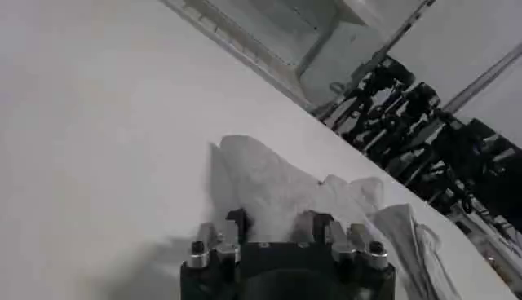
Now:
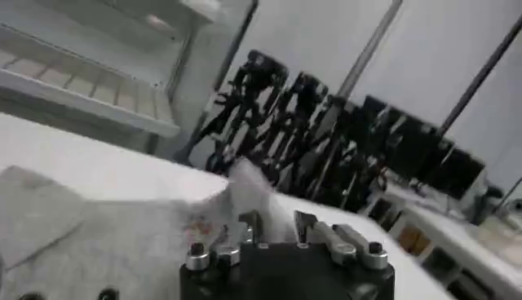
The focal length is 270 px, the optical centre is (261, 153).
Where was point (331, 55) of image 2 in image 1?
[449, 70]
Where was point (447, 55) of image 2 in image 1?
out of view
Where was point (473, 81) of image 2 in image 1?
out of view
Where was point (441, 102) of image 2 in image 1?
out of view
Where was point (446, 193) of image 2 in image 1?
out of view
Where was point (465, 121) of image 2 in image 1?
out of view
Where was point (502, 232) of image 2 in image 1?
out of view
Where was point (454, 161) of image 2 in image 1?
out of view
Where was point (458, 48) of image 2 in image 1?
out of view
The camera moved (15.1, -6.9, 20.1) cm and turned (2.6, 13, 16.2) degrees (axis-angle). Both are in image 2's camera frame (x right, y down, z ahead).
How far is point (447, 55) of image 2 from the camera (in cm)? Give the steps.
In image 1: out of view, so can't triangulate
Estimated depth ≈ 206.7 cm
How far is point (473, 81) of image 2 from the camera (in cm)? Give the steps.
In image 1: out of view, so can't triangulate
Estimated depth ≈ 220.5 cm
